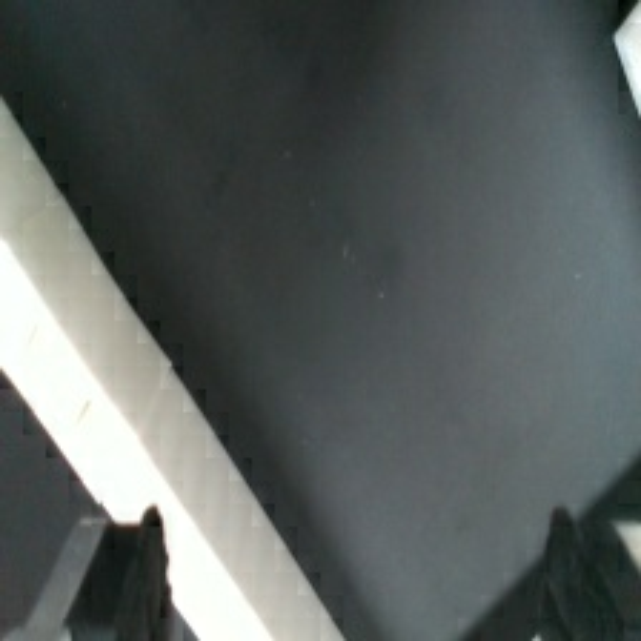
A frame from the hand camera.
In this image, the depth of pixel [276, 353] is roughly 166 mm.
Measured from the camera, pixel [236, 470] is 176 mm away.
A straight line from pixel [487, 72] to pixel [370, 238] would be 47 mm long.
The Euclidean distance from pixel [276, 353] to pixel [236, 470] measures 32 mm.
